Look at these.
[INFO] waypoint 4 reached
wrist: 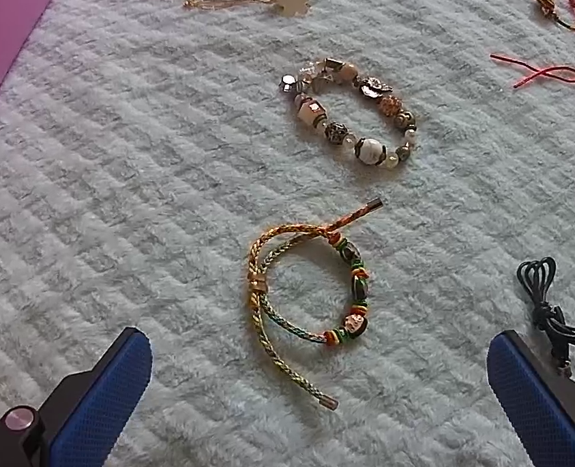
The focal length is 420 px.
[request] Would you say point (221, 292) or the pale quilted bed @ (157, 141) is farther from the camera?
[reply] The pale quilted bed @ (157, 141) is the farther one.
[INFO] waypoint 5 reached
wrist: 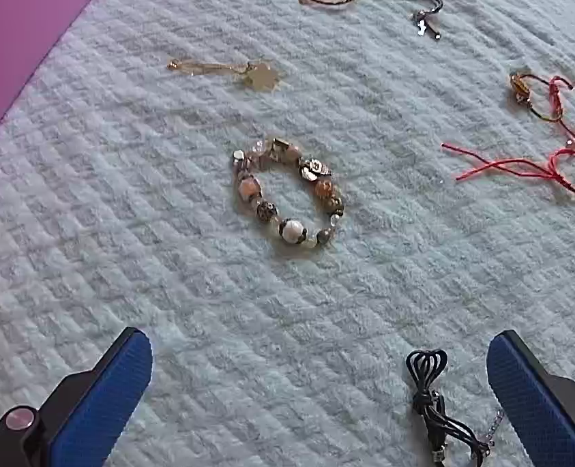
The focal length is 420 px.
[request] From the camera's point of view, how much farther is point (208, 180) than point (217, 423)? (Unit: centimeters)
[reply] That's about 5.8 cm.
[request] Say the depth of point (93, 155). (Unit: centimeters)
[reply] 23.9 cm, roughly.
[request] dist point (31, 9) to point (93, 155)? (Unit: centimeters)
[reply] Close to 12.9 cm.
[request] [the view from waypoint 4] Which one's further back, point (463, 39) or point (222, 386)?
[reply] Point (463, 39) is further away.
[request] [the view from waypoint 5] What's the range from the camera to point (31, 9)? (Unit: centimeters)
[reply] Maybe 22.8 cm.
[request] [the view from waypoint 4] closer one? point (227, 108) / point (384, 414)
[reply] That's point (384, 414).
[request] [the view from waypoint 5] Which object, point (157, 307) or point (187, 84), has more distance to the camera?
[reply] Point (187, 84) lies farther out.
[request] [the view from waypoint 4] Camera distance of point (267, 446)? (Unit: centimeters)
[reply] I'd say 14.5 cm.
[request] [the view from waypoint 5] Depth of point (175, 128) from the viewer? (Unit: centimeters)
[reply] The depth is 25.5 cm.
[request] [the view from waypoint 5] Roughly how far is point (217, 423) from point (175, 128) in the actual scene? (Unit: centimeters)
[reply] Around 17.6 cm.
